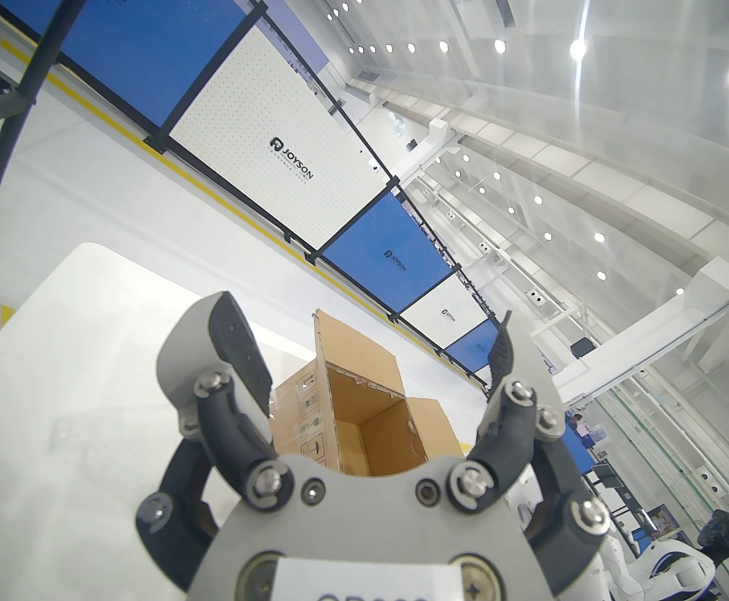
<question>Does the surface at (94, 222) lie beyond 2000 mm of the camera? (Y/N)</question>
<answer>N</answer>
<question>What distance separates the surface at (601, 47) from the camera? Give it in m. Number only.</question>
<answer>3.636</answer>
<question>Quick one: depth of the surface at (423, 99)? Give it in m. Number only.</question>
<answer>7.217</answer>
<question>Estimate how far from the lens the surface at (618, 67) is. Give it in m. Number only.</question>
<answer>3.638</answer>
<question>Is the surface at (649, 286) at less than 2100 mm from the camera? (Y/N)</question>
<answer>N</answer>
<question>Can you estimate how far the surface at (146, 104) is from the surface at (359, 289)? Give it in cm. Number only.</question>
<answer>241.5</answer>
